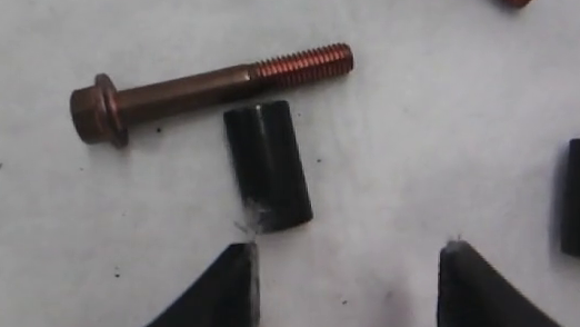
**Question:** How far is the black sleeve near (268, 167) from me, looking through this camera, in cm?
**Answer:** 14.5

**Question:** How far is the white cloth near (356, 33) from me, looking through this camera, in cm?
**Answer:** 16.4

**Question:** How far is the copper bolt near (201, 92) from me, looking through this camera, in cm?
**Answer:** 14.9

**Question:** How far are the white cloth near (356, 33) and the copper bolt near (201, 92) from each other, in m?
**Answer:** 0.049

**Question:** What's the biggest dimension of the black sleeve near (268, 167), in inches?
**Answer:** 1.4

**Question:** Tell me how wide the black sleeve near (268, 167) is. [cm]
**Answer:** 1.8

